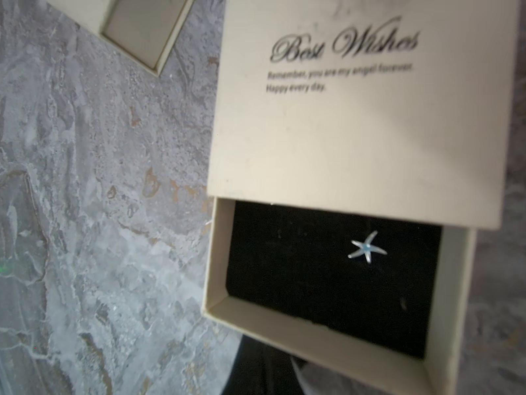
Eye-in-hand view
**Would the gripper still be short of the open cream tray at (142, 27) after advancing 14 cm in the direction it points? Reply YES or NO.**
NO

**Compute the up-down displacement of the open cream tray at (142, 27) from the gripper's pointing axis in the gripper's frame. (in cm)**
up: 11.0

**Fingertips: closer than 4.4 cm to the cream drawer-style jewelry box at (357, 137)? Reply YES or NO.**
NO

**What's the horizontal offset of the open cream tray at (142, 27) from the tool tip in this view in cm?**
left: 6.5

